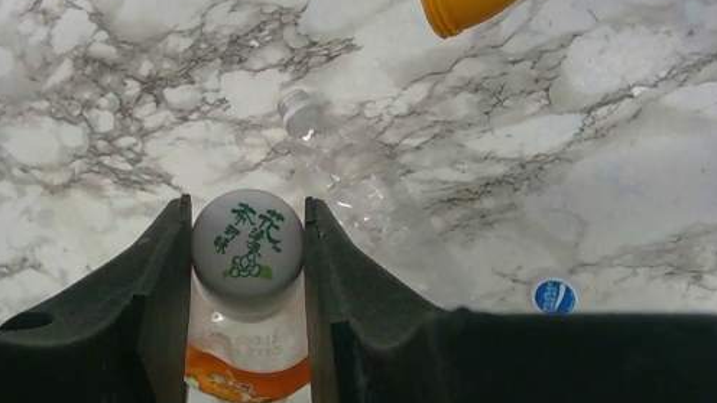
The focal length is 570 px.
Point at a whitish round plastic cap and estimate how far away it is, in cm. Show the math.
Location: (247, 231)
Edge pixels: (244, 320), (249, 190)
Size in the image = sqrt((249 - 244)^2 + (320 - 190)^2) = 130 px
Actual size ≈ 3.3 cm
Distance from the camera = focal length * actual size / size in the image = 570 * 3.3 / 130 = 14.5 cm
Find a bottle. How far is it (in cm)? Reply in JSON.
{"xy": [232, 330], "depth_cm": 16.7}
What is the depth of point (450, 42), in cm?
41.3
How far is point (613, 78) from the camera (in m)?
0.37
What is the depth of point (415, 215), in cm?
42.8
